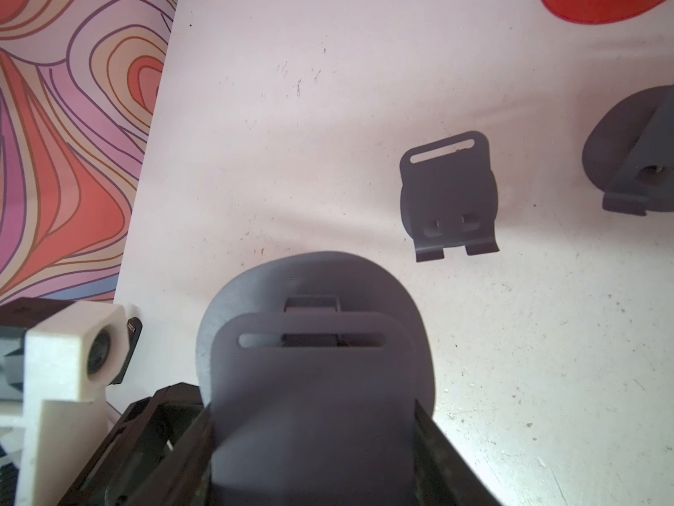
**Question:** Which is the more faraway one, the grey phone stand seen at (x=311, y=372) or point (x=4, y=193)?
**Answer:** point (x=4, y=193)

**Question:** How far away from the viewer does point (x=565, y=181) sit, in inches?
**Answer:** 9.7

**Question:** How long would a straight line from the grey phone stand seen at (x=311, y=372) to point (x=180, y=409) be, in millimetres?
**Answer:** 138

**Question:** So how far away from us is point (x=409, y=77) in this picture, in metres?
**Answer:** 0.310

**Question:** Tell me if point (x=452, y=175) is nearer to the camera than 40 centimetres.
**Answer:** yes

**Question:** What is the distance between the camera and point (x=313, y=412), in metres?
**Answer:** 0.077

